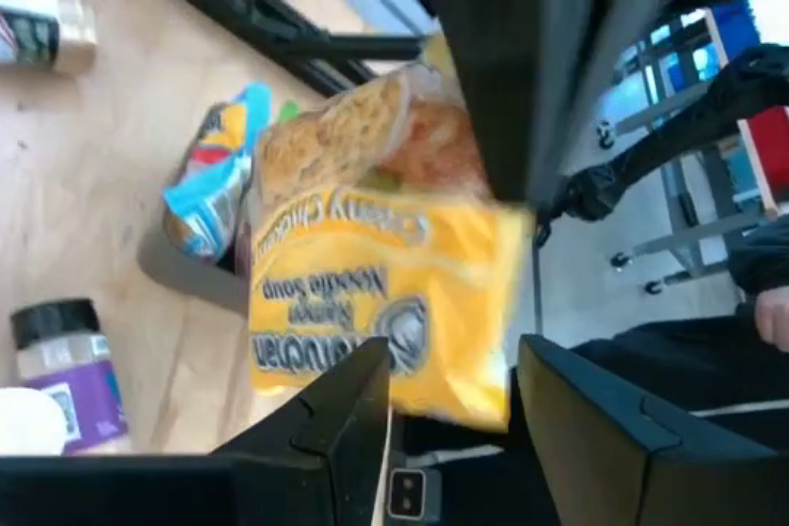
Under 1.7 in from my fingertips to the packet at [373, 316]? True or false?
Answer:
True.
